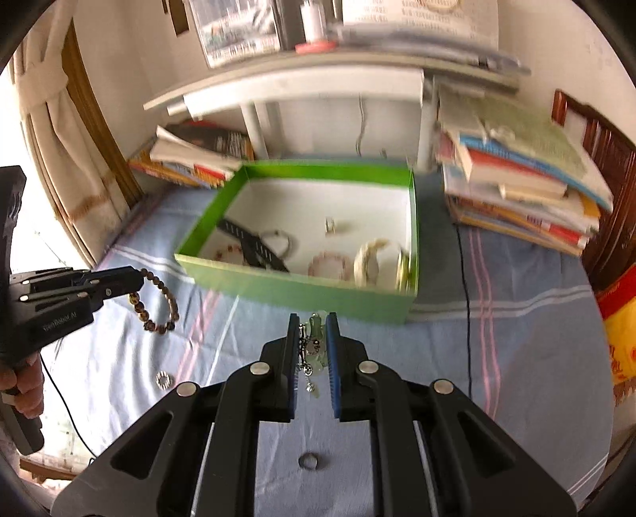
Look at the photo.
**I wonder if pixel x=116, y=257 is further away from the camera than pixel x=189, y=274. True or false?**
True

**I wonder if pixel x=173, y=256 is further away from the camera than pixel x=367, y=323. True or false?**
True

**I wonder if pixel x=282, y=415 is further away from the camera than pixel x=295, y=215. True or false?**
False

